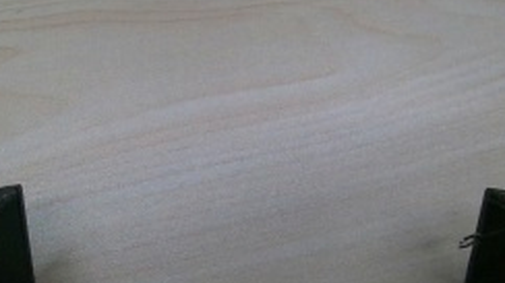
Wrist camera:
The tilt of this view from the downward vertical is 29°.
